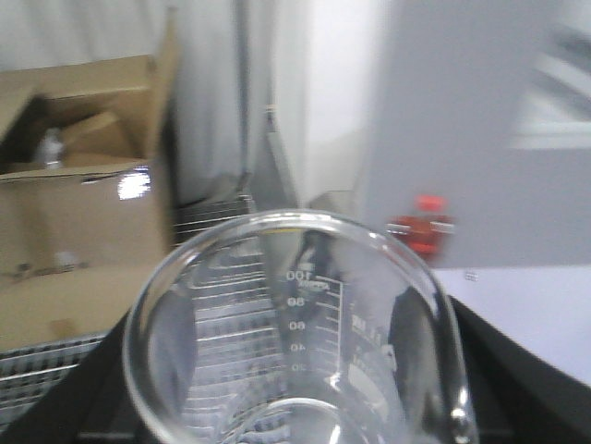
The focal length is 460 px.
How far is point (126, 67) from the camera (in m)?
1.334
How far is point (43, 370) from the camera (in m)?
1.102
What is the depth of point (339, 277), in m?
0.109
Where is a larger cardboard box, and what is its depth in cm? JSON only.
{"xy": [85, 227], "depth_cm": 96.3}
